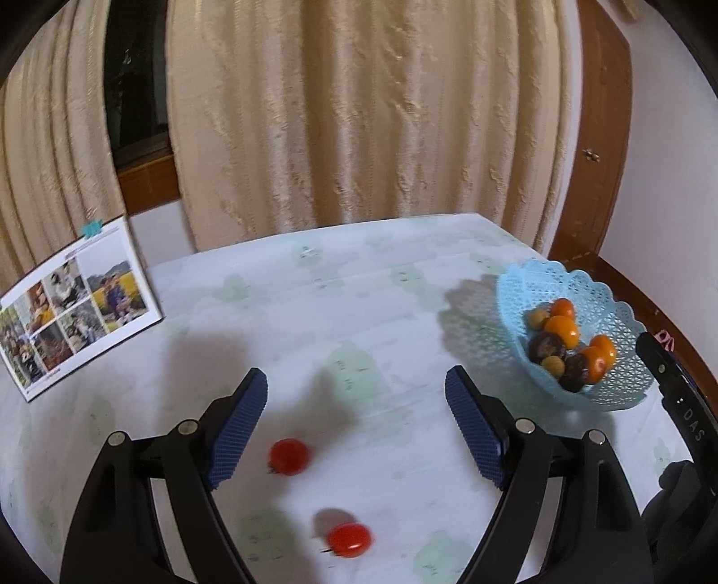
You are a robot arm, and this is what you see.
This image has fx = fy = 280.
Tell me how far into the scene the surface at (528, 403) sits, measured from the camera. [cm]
20.5 centimetres
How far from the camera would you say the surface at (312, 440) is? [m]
0.191 metres
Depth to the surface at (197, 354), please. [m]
0.254 metres
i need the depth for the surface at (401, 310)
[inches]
12.2 inches
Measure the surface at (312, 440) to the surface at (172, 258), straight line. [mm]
671 millimetres
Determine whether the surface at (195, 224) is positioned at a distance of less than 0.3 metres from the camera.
No
